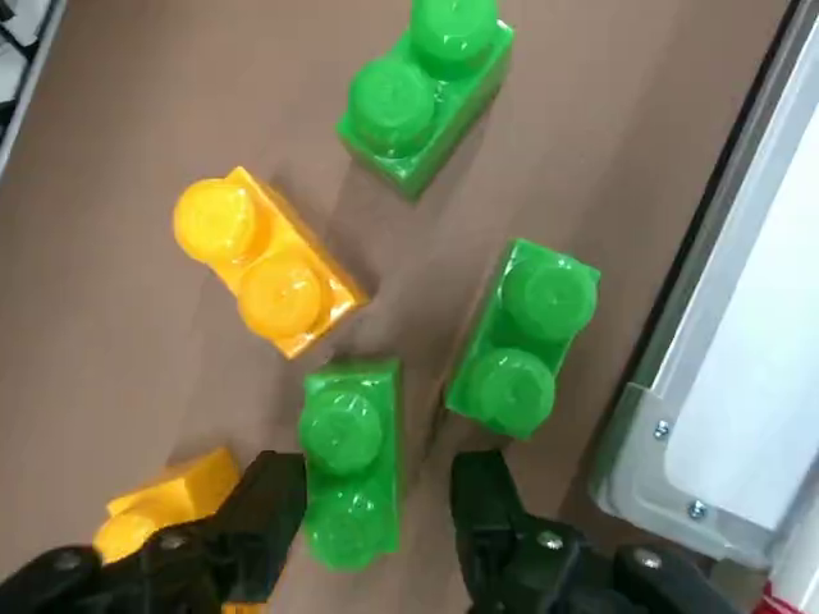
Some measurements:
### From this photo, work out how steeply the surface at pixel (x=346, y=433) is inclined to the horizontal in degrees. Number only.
15

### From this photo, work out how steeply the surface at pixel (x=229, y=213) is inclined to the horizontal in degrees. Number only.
8

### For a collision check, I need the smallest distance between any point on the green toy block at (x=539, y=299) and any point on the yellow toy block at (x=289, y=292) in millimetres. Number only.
38

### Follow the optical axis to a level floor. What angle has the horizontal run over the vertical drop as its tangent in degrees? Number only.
4

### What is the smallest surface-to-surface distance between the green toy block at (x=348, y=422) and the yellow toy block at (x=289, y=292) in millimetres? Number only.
9

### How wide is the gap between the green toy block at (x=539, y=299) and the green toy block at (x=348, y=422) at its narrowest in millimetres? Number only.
16

